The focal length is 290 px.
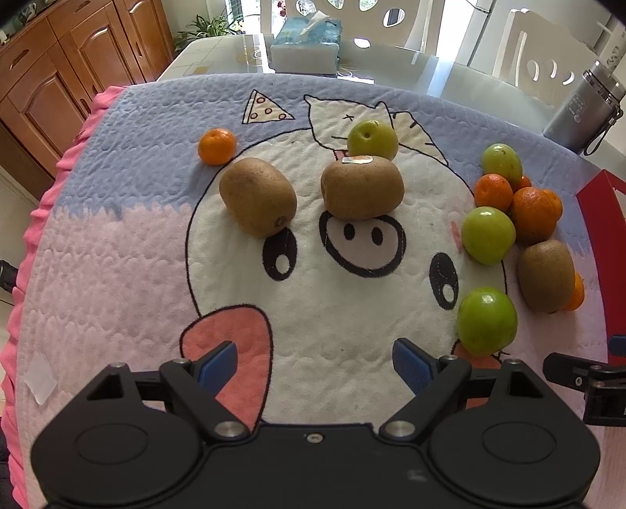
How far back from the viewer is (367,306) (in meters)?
0.210

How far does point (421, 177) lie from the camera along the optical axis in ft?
0.826

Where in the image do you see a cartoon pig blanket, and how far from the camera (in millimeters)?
[333, 305], 210 millimeters

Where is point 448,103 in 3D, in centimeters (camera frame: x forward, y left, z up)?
(28.5, -16.5, 20.9)

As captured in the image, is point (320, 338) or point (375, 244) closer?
point (320, 338)

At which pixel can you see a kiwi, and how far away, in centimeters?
(545,274), 18.5 centimeters

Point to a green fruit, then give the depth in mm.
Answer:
(372, 139), 221 mm

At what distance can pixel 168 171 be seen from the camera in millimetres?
246

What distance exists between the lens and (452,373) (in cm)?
8.3

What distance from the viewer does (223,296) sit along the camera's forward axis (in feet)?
0.686

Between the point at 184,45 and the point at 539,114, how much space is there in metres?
1.817

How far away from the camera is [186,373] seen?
0.278ft

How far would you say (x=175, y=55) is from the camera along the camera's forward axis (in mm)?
1246

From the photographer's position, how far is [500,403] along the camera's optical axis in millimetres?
61

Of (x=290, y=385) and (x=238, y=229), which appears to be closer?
(x=290, y=385)

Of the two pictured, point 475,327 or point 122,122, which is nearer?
point 475,327

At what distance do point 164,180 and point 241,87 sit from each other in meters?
0.144

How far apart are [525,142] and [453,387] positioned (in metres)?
0.367

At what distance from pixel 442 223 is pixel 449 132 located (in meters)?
0.126

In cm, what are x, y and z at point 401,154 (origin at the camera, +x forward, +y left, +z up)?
(26.3, -8.6, 11.8)
